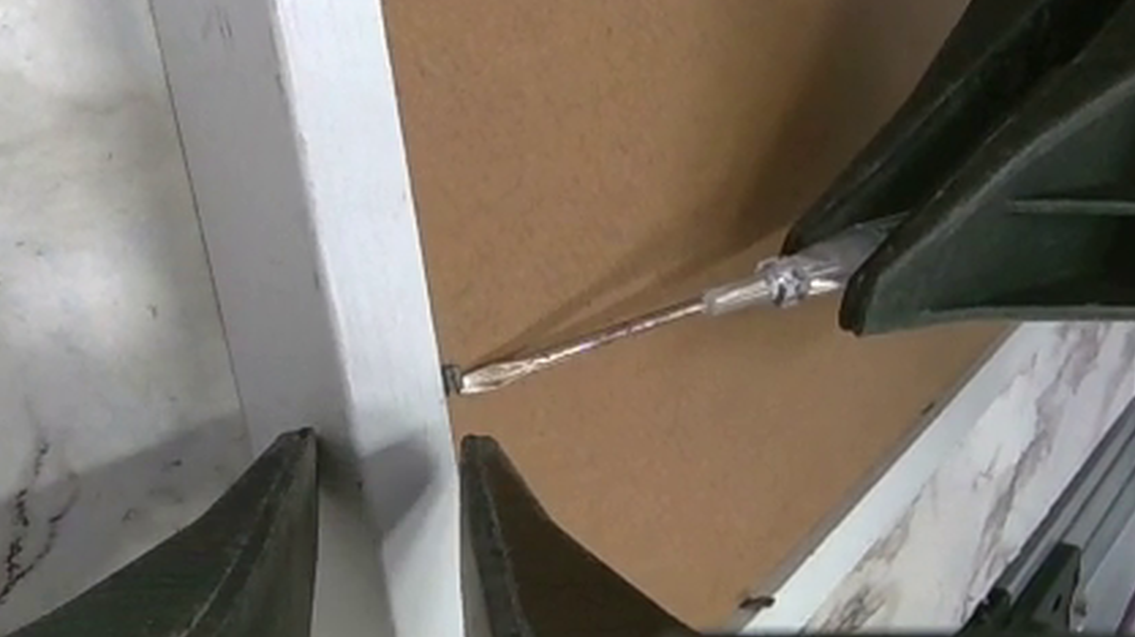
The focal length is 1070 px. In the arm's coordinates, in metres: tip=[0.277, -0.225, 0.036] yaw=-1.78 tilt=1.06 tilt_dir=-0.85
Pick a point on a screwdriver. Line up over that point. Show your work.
Screwdriver: at (798, 276)
Spot straight below the gripper: (388, 458)
Error right in the image ≈ 0.087 m
Error up in the image ≈ 0.023 m
Image right, in the arm's axes = (cos(yaw), sin(yaw)) = (cos(-1.78), sin(-1.78)) = (-0.208, -0.978)
Image up, in the arm's axes = (-sin(yaw), cos(yaw)) = (0.978, -0.208)
Move = error right × image right + error up × image up = 0.087 × (-0.208, -0.978) + 0.023 × (0.978, -0.208) = (0.004, -0.090) m
Goal = tip + move = (0.277, -0.225) + (0.004, -0.090) = (0.281, -0.315) m
Length of the move = √(0.004² + (-0.090)²) = 0.090 m
Lined up already (within 0.02 m)? 0.090 ≥ 0.02, so no
